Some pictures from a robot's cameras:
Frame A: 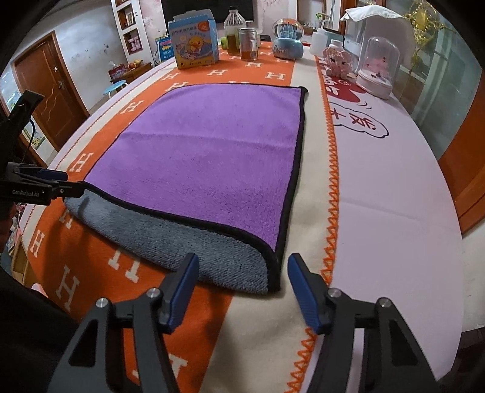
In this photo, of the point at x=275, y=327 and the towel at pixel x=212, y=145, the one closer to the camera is the point at x=275, y=327.
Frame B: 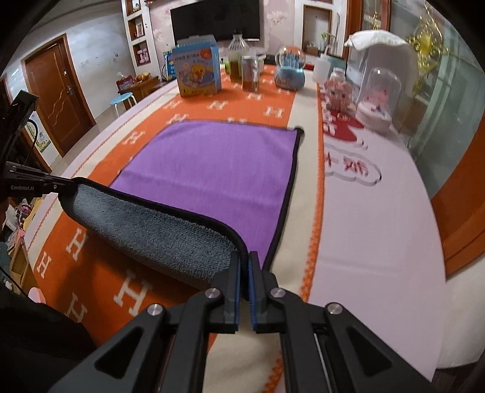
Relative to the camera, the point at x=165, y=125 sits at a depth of 38.2 cm.
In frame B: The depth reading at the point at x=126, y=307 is 16.1 cm.
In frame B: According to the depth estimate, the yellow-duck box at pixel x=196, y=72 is 42.7 cm from the camera.
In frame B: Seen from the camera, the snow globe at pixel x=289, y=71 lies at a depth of 44.8 cm.
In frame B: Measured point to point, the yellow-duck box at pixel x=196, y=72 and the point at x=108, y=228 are 50.2 cm apart.
